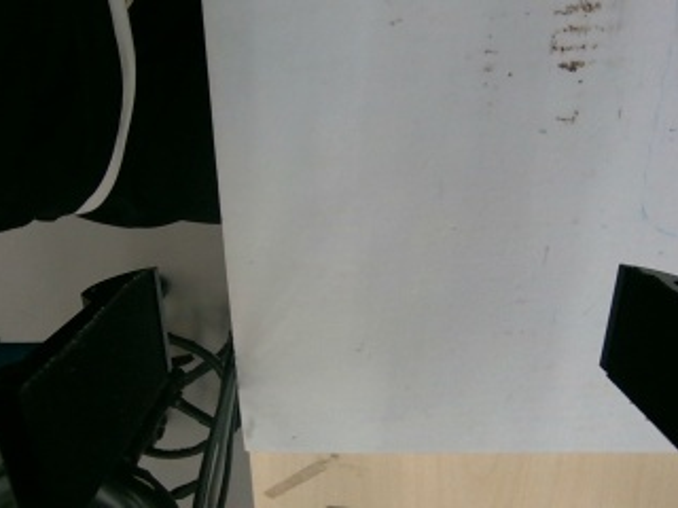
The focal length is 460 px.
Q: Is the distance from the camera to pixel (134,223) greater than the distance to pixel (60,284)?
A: No.
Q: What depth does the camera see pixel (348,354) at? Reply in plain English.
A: Close to 0.368 m.
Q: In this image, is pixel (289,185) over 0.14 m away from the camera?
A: Yes.
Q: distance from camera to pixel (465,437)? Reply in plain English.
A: It's 0.393 m away.
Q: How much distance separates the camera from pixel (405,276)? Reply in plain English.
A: It's 0.346 m away.
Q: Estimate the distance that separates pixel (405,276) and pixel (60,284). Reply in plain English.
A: Around 1.016 m, point to point.
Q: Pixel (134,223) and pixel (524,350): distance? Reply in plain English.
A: Roughly 0.398 m.
